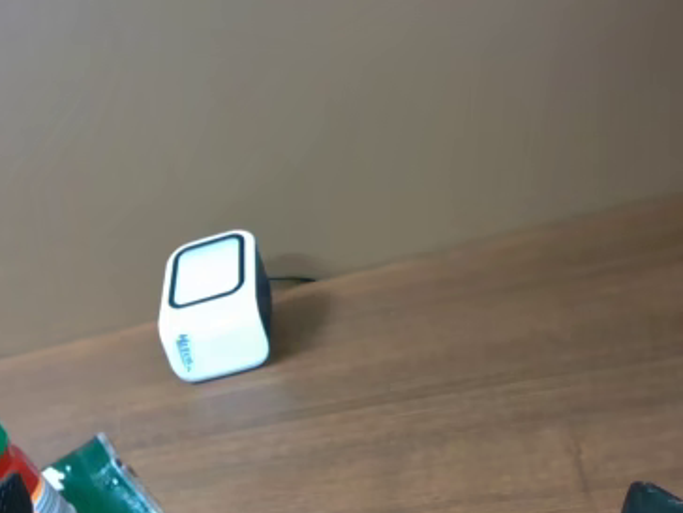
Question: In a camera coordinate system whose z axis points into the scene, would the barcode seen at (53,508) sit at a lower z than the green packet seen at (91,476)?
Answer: yes

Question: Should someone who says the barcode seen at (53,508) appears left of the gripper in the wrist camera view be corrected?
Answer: no

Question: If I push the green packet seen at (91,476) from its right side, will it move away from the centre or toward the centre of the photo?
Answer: away from the centre

